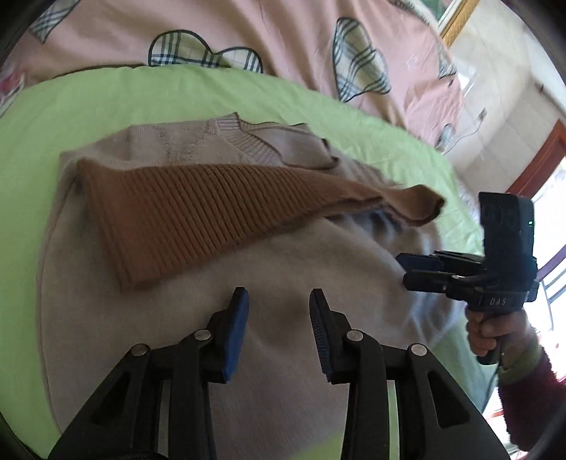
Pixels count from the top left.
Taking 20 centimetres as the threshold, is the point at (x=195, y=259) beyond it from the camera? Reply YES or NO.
NO

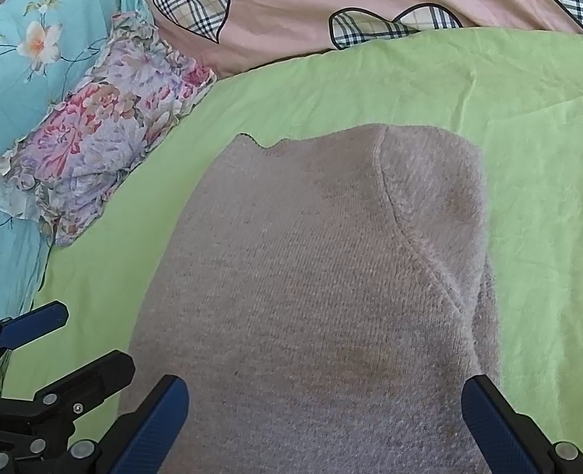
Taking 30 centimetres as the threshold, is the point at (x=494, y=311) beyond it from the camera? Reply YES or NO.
NO

